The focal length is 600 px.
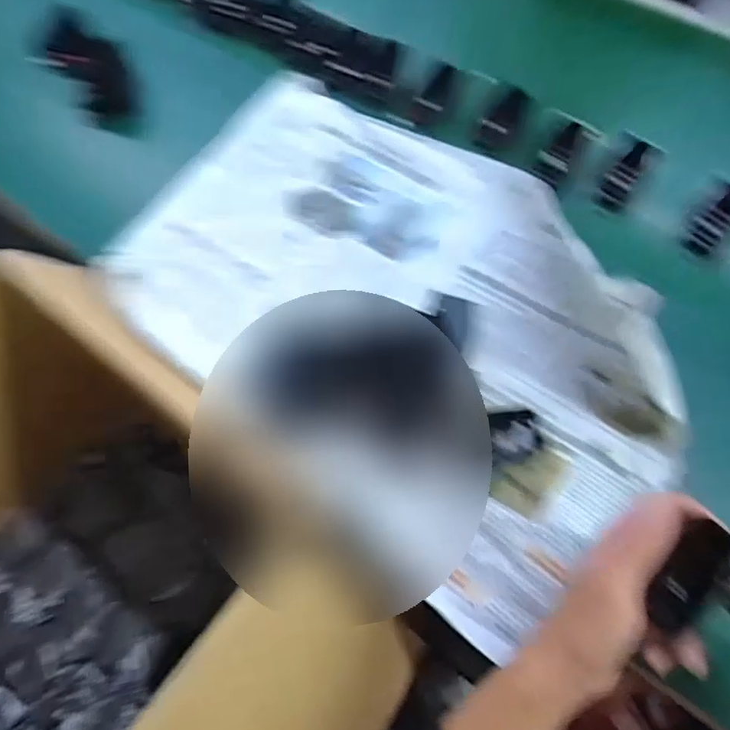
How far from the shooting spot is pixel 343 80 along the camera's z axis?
651 mm

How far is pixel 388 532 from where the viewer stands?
0.467m

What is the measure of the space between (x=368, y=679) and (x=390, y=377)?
0.223 metres

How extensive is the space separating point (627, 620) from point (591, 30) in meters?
1.103

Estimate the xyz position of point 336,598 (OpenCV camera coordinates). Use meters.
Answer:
(-0.019, 0.167, 0.440)

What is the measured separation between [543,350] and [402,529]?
0.635ft

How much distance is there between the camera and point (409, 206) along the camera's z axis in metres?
0.590

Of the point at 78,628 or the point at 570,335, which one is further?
the point at 78,628

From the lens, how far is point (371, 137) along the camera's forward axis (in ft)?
2.022

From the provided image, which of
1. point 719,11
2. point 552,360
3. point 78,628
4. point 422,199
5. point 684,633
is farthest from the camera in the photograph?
point 719,11

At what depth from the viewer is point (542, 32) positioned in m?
1.145

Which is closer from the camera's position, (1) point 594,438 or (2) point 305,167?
(1) point 594,438

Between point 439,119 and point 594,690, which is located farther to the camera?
point 439,119

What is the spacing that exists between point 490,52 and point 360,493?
1.138 meters

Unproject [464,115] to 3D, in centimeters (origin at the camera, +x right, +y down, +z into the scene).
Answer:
(11.3, -28.0, 64.9)

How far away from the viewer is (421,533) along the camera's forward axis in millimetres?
457

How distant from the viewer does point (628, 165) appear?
594 mm

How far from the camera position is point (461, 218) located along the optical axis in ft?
1.849

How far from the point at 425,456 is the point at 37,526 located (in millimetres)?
516

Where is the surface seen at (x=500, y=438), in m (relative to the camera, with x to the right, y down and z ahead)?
(0.114, 0.061, 0.493)

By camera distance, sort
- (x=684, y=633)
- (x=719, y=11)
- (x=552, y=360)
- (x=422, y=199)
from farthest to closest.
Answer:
(x=719, y=11) > (x=422, y=199) > (x=552, y=360) > (x=684, y=633)

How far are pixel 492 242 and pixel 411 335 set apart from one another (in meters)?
0.148

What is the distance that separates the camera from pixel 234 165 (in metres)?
0.627
